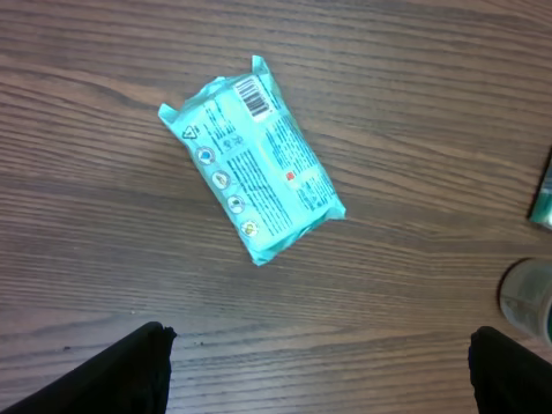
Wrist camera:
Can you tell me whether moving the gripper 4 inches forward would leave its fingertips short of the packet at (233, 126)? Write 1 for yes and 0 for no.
1
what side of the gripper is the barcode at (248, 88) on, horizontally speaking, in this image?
left
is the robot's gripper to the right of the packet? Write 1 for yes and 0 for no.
1
